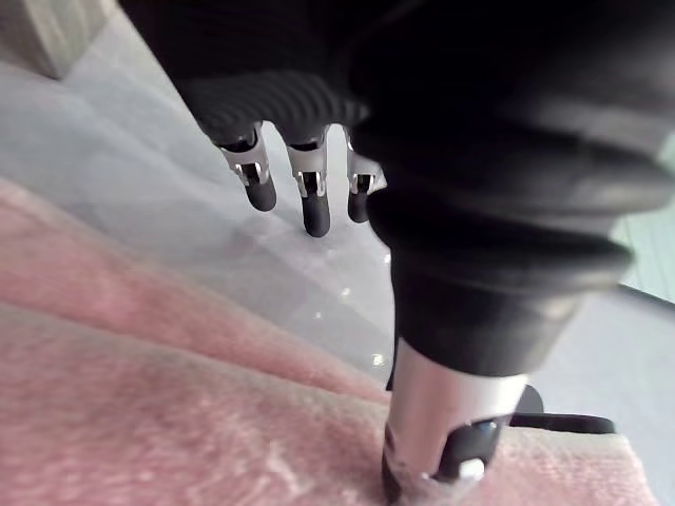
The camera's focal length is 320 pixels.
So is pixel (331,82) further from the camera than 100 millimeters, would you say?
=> Nope
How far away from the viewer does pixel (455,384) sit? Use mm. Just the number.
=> 71
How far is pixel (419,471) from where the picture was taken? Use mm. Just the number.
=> 90
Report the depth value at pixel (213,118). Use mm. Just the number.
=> 93
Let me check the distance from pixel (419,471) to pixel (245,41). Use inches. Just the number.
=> 4.6
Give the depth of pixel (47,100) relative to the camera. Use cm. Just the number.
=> 13.1
